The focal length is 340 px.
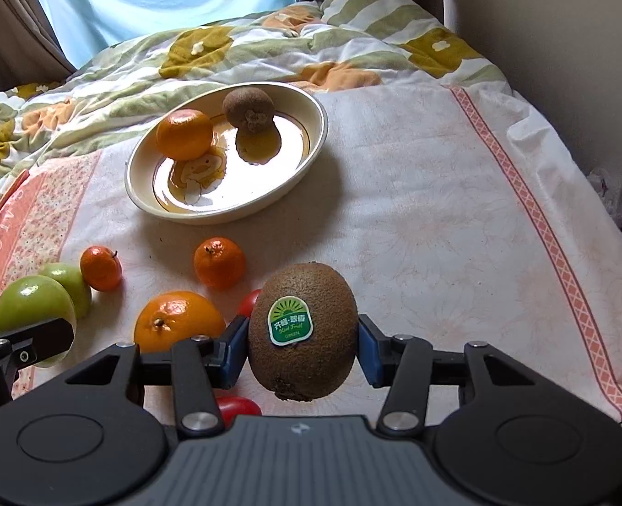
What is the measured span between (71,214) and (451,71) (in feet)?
2.611

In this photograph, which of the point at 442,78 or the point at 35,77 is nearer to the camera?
the point at 442,78

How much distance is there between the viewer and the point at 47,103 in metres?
0.885

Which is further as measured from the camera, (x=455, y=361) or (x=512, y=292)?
(x=512, y=292)

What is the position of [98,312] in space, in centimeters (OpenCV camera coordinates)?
(-18.1, 5.2, 24.8)

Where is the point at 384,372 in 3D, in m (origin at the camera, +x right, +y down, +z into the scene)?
(0.022, 0.036, 0.097)

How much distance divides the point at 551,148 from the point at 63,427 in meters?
0.362

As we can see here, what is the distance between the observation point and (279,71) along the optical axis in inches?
29.22

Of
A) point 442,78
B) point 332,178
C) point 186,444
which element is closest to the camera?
point 186,444

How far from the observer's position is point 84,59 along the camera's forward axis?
1205mm

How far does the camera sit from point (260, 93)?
0.315m

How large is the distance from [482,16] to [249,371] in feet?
4.154

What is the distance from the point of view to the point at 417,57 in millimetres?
729

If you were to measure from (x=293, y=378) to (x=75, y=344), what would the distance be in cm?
22.9

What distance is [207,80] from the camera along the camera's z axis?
0.782 metres

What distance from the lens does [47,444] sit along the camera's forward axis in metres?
0.039

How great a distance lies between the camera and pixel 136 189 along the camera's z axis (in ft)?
0.922

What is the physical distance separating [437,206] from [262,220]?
0.478 feet

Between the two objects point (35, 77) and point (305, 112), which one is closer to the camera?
point (305, 112)

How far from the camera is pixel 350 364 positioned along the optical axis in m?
0.124

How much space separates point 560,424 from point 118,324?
0.281m

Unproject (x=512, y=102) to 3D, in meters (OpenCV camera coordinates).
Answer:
(0.230, -0.167, 0.309)

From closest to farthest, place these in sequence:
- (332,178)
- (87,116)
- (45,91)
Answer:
1. (332,178)
2. (87,116)
3. (45,91)
